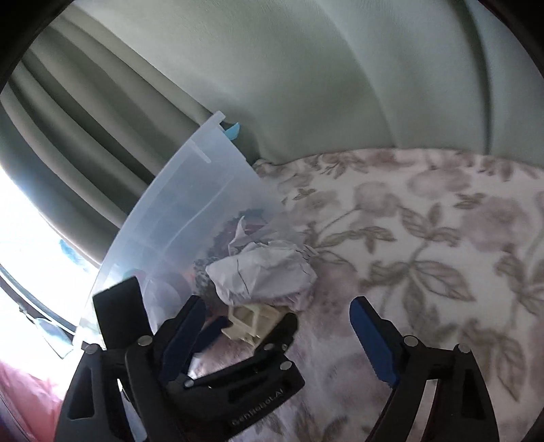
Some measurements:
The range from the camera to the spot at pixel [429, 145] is 161 mm.
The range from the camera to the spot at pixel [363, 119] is 196 mm.
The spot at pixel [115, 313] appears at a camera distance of 72 mm.
